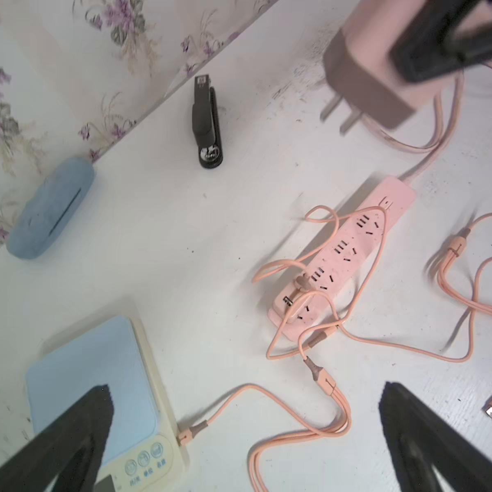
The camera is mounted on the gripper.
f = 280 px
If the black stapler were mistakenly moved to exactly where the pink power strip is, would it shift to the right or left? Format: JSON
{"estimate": "right"}
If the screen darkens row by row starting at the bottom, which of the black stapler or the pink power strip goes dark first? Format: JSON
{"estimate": "the pink power strip"}
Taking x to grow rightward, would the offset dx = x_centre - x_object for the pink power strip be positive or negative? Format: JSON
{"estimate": "negative"}
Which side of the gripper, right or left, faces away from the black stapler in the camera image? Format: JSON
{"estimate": "right"}
